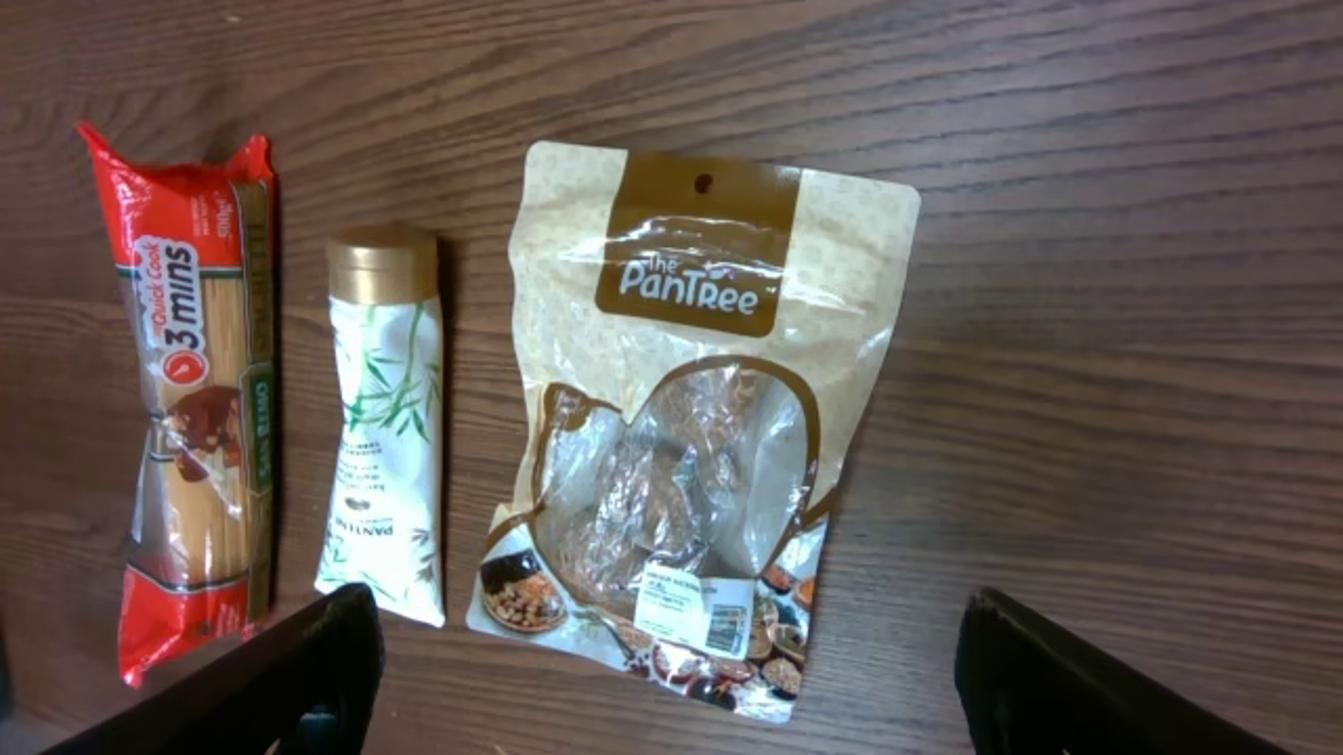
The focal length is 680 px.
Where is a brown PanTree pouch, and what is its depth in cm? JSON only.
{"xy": [710, 269], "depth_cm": 26.0}
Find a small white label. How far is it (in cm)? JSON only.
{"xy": [693, 611], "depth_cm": 28.5}
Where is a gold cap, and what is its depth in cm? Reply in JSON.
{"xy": [380, 254], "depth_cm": 29.1}
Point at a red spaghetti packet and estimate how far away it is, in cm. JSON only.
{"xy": [189, 212], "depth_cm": 32.7}
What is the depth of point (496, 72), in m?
0.30
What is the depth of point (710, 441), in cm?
27.5
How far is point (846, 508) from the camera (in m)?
0.28
